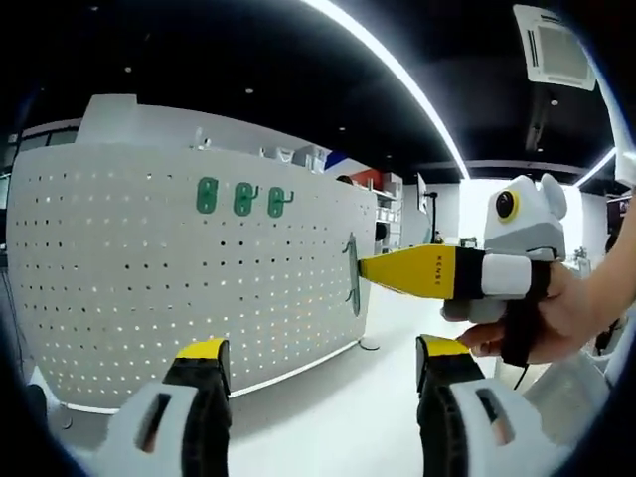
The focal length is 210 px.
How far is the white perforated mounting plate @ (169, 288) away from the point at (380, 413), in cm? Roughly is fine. 35
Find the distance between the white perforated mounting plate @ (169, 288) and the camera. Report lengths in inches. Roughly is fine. 8
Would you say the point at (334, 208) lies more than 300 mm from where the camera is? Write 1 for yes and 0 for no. 1
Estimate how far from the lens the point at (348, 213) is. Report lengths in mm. 409
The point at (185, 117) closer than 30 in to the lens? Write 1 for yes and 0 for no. 0
